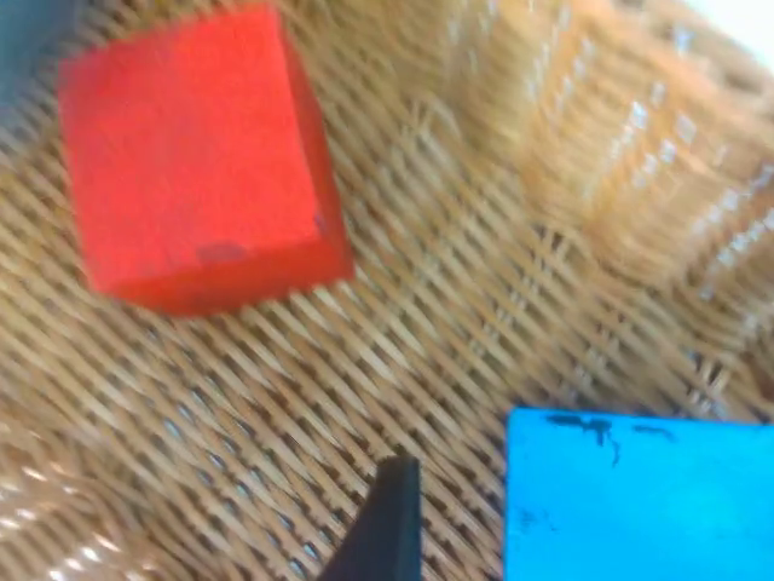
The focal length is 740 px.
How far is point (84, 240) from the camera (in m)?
0.150
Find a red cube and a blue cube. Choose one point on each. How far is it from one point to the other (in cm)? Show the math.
Red cube: at (195, 156), depth: about 14.9 cm
Blue cube: at (629, 496), depth: about 13.3 cm
Gap in the image plane: about 10.3 cm
Depth gap = 14.9 - 13.3 = 1.6 cm
Straight-line distance = sqrt(gap in the image plane^2 + depth gap^2) = sqrt(10.3^2 + 1.6^2) = 10.4 cm
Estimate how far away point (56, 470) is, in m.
0.192
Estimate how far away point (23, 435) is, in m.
0.195
